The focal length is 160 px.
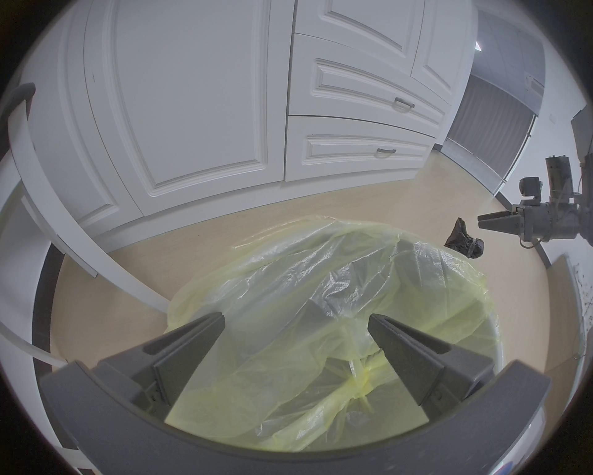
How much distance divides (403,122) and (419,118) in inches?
4.65

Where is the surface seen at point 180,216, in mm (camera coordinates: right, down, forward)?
(-325, -62, 387)

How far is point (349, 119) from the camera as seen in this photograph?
1.192 ft

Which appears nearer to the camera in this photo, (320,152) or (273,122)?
(273,122)

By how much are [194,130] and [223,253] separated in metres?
0.286

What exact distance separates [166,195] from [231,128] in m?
0.223

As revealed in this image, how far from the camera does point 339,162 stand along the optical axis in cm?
47.3

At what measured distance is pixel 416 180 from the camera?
77.4 cm

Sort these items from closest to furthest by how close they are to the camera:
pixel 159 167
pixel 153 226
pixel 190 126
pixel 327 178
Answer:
pixel 190 126 → pixel 159 167 → pixel 153 226 → pixel 327 178

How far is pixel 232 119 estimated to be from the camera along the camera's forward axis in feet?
0.889

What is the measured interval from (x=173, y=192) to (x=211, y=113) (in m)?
0.205

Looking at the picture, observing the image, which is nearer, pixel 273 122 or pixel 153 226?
pixel 273 122

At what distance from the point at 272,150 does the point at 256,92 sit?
14.3cm

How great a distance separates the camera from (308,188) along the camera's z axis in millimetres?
524

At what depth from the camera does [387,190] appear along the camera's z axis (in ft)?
2.105

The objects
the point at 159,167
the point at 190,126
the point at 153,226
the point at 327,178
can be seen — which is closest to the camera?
the point at 190,126

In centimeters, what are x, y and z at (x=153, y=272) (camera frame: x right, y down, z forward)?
(-36.6, 9.0, 32.3)

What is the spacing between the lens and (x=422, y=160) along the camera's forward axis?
657 mm

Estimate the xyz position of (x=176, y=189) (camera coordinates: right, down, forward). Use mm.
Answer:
(-288, -117, 323)

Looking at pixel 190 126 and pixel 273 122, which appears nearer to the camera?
pixel 190 126

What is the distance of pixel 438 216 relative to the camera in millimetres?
570

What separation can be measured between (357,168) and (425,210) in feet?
1.242

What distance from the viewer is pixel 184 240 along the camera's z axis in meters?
0.394
